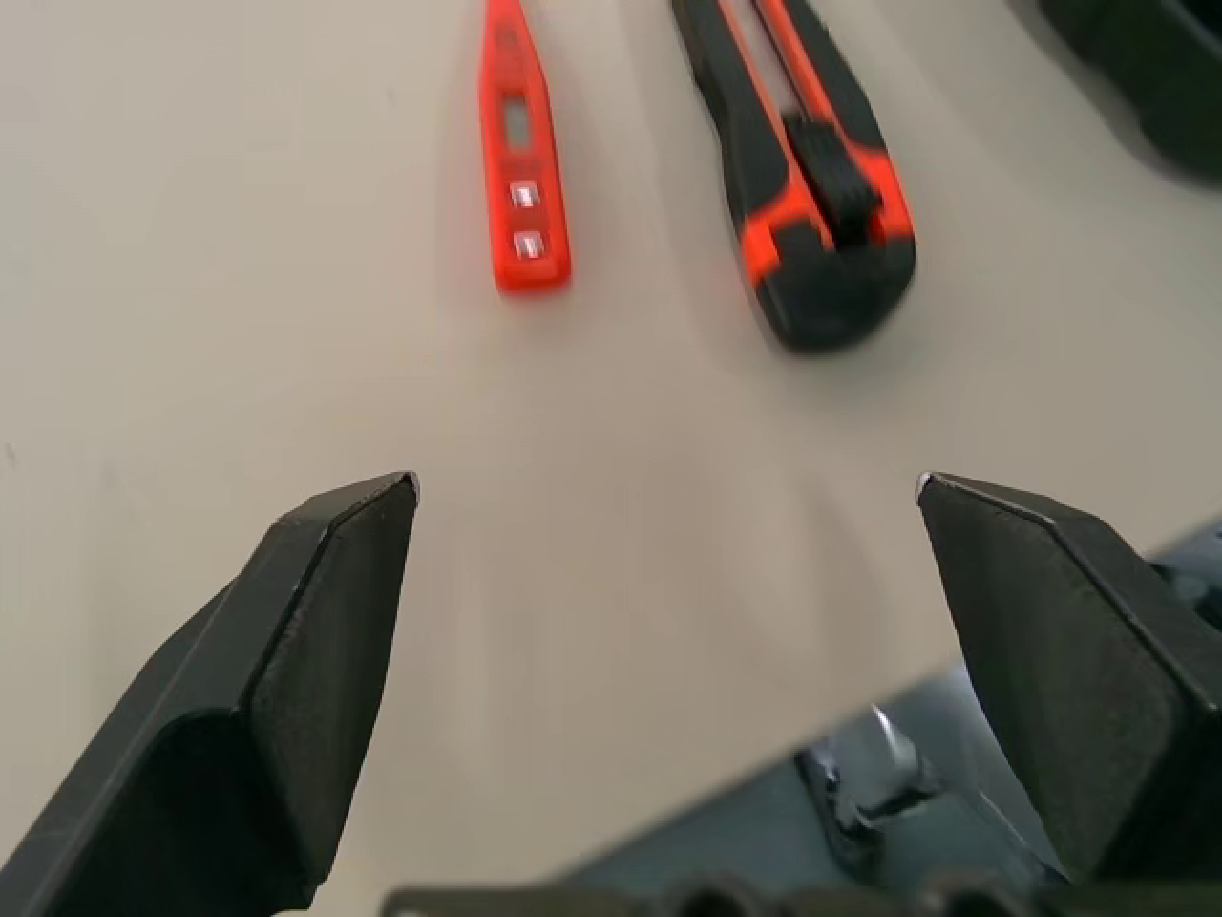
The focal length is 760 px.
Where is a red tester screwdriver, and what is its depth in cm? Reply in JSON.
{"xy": [531, 262], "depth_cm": 16.0}
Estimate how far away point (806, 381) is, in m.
0.160
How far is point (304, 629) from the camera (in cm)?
6.7
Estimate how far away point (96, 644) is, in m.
0.141
